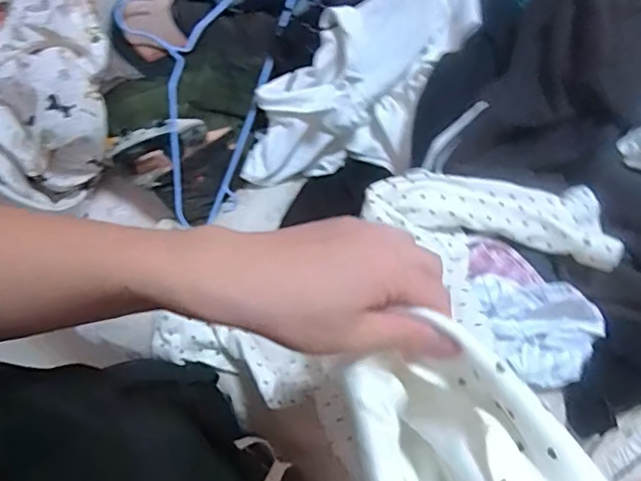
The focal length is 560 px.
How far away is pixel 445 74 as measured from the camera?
0.716 metres

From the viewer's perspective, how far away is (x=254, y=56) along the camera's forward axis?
31.02 inches

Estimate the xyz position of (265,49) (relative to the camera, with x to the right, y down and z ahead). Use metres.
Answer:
(-0.078, -0.273, 0.792)

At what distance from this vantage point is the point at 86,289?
0.974 ft

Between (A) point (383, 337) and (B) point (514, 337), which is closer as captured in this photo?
(A) point (383, 337)

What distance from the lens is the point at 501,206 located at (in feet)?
2.182

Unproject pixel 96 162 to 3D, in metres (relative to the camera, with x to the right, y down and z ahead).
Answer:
(-0.309, -0.108, 0.772)

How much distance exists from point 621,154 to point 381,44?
1.109 feet

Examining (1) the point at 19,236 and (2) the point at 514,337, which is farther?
(2) the point at 514,337

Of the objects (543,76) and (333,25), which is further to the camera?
(333,25)

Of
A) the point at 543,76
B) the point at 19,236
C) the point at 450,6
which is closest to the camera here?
the point at 19,236

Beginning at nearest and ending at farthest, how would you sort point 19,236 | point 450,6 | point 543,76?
point 19,236 < point 543,76 < point 450,6

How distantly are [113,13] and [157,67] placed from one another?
0.288ft

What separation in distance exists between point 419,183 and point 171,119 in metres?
0.346

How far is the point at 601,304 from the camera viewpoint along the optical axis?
721 millimetres

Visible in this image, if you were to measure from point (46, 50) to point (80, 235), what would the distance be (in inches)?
20.19

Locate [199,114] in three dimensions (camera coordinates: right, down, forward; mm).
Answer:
(-168, -175, 772)

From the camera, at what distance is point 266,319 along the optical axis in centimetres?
29.6

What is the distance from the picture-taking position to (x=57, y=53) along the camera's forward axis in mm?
707

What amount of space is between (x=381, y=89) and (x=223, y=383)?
447 millimetres

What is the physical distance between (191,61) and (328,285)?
1.838 ft

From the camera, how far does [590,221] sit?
703mm

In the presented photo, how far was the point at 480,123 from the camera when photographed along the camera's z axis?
0.670m
